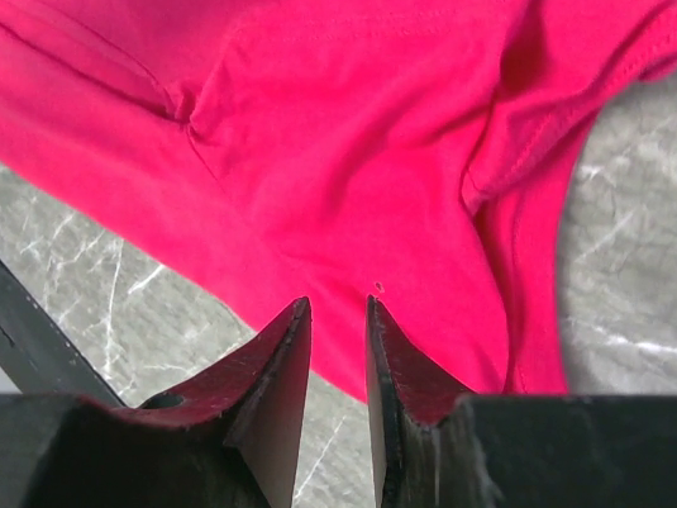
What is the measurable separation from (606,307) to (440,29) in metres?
0.132

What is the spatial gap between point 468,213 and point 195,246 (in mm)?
180

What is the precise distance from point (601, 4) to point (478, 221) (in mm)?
89

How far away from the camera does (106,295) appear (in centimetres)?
39.8

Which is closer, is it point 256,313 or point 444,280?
point 444,280

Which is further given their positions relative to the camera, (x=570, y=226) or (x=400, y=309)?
(x=400, y=309)

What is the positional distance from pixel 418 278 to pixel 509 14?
4.54 inches

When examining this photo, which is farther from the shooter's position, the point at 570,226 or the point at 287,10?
the point at 287,10

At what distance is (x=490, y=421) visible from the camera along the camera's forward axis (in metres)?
0.033

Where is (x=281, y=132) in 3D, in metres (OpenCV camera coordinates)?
(-0.028, -0.060, 0.248)

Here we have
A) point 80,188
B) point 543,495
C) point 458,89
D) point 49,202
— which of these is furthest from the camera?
point 49,202

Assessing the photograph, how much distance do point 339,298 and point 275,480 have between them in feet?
0.496

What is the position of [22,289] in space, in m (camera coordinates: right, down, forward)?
(-0.296, 0.033, 0.471)

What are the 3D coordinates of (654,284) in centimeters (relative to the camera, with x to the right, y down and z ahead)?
(12.5, 1.2, 19.1)

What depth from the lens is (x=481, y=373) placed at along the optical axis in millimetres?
223

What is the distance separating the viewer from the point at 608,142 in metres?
0.188

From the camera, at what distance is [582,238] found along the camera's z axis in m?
0.201

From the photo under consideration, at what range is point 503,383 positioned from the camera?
220 millimetres

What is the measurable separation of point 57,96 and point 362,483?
12.98 inches

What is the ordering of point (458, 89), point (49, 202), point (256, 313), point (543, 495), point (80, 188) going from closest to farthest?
point (543, 495), point (458, 89), point (256, 313), point (80, 188), point (49, 202)

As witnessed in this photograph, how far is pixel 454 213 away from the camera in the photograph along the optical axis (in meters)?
0.204

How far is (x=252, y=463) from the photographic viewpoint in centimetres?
7.9

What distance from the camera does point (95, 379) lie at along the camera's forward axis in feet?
1.440
